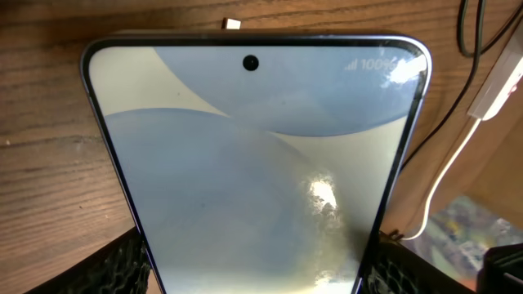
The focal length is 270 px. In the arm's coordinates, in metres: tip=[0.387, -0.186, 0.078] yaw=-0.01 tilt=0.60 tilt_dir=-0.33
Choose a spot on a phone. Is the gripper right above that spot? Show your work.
Phone: at (257, 121)
Going straight down, the gripper lands at: (259, 241)
Error right in the image ≈ -0.001 m
Error up in the image ≈ 0.050 m
Image right, in the arm's axes = (cos(yaw), sin(yaw)) = (cos(-0.01), sin(-0.01)) = (1.000, -0.010)
Image up, in the arm's axes = (-sin(yaw), cos(yaw)) = (0.010, 1.000)
Move = error right × image right + error up × image up = -0.001 × (1.000, -0.010) + 0.050 × (0.010, 1.000) = (-0.001, 0.050) m
New position = tip + move = (0.387, -0.186) + (-0.001, 0.050) = (0.386, -0.136) m
Length of the move = √((-0.001)² + 0.050²) = 0.050 m
Lined up (within 0.02 m)? 0.050 ≥ 0.02, so no
